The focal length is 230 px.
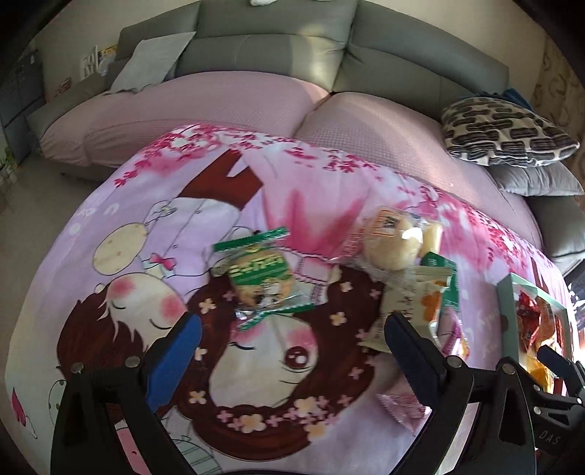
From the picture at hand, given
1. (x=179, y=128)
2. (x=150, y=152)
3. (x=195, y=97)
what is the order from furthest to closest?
(x=195, y=97) > (x=179, y=128) > (x=150, y=152)

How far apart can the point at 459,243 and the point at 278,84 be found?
2.240 ft

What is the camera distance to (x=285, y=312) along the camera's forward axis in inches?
6.99

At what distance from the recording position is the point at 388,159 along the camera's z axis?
360mm

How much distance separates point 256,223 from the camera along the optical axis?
0.705 ft

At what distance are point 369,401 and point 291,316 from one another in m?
0.10

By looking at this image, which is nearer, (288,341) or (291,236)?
(288,341)

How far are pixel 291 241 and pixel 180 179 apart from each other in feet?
0.51

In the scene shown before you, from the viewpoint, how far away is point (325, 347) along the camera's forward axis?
0.541ft

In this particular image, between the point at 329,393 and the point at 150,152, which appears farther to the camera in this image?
the point at 150,152

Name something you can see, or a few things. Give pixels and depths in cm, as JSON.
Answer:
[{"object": "white packet", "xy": [410, 303], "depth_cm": 16.3}, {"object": "green-wrapped cookie", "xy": [260, 278], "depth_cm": 17.2}, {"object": "green carton", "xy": [452, 289], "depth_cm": 17.8}, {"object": "printed blanket", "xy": [110, 263], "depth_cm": 16.5}]

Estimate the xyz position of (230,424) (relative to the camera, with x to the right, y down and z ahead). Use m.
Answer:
(-0.044, 0.124, 0.122)

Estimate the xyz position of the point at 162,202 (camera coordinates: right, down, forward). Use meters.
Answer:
(-0.141, -0.053, 0.212)

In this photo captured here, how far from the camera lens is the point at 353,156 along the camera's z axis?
0.32m

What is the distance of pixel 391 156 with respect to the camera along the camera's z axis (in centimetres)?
36.3

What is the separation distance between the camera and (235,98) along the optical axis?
1.548ft

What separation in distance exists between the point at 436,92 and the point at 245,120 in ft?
2.43

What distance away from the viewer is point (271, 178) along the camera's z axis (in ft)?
0.85
